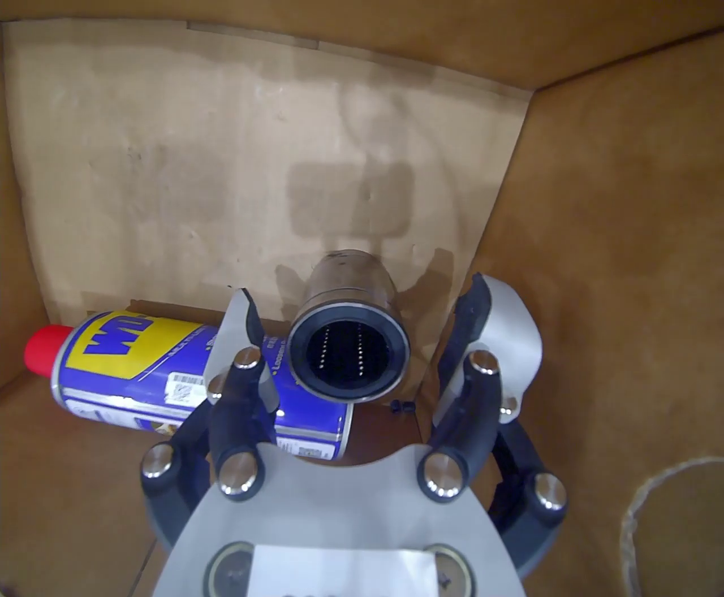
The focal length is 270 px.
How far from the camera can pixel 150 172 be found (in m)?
0.148

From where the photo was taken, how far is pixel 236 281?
0.571 ft

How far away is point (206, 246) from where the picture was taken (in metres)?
0.165

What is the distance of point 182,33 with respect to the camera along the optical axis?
0.121 metres

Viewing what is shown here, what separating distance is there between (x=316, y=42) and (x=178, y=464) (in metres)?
0.174

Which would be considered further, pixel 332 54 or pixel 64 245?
pixel 64 245

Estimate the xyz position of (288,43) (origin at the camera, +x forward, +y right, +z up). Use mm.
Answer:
(122, -28, 116)

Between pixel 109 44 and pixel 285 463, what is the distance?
204 millimetres

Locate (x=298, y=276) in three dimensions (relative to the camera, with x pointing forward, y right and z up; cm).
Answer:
(17.1, -3.2, 0.7)

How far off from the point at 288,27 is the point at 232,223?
0.330 feet

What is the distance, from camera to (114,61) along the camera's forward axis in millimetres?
125

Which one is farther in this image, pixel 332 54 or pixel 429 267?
pixel 429 267

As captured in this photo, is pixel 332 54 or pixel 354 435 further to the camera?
pixel 354 435

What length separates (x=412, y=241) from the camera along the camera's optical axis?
6.29 inches

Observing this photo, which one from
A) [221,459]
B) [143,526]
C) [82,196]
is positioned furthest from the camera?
[82,196]

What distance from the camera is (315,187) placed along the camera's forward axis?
150mm

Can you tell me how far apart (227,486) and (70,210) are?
7.88 inches

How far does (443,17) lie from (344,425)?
183mm

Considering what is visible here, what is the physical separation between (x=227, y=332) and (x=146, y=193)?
114 mm

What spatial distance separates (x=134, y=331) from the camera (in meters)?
0.145

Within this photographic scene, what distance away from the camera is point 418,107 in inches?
5.20

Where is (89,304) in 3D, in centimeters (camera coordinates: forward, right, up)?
(18.5, -18.4, -1.2)

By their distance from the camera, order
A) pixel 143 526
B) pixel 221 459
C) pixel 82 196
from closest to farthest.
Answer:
pixel 221 459 < pixel 143 526 < pixel 82 196
